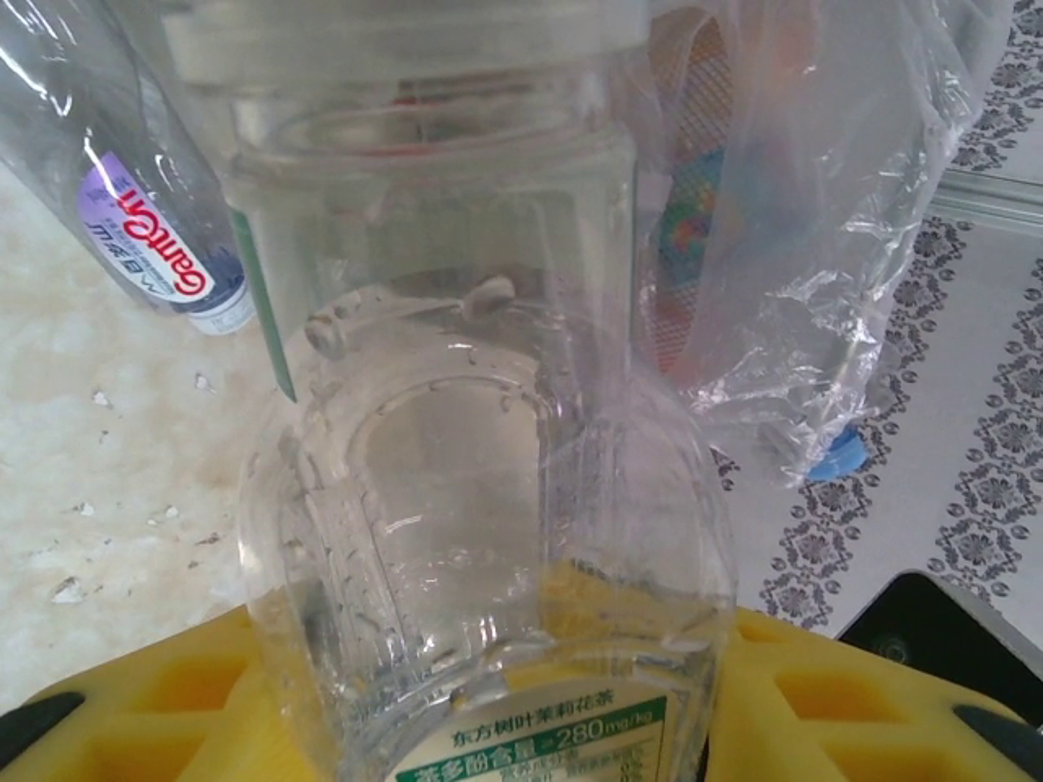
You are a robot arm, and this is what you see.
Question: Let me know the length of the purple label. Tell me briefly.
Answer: 0.056 meters.

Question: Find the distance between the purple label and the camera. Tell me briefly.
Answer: About 0.216 meters.

